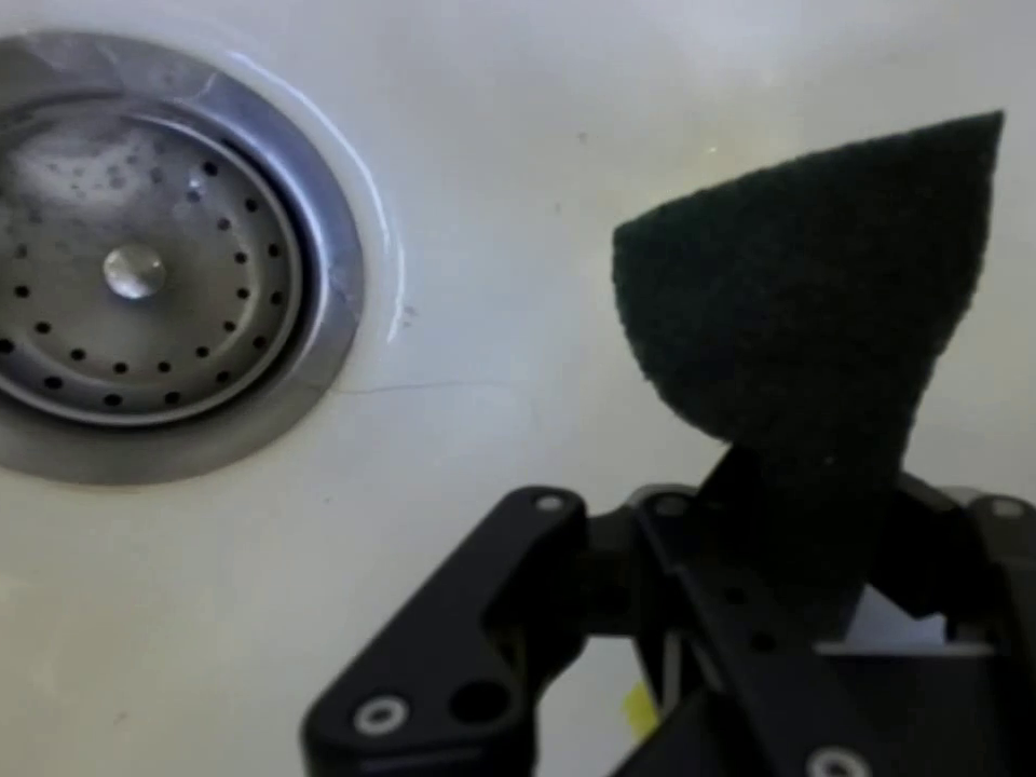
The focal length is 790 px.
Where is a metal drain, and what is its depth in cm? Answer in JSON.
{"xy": [134, 269], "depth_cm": 20.6}
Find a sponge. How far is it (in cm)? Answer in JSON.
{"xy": [815, 269], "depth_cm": 11.0}
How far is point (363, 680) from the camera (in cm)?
8.7
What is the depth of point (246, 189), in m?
0.218
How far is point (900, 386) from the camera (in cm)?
11.7
